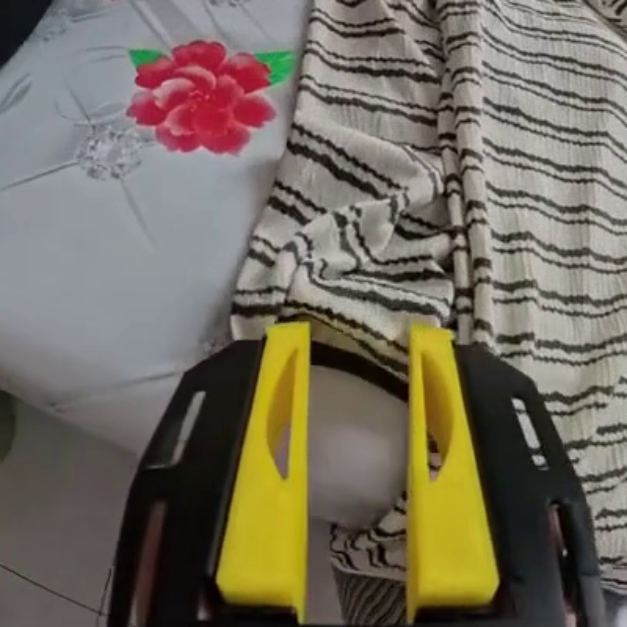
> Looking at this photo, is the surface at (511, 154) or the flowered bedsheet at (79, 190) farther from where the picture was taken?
surface at (511, 154)
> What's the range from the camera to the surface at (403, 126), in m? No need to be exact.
0.24
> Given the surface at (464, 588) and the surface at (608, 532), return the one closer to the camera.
surface at (464, 588)
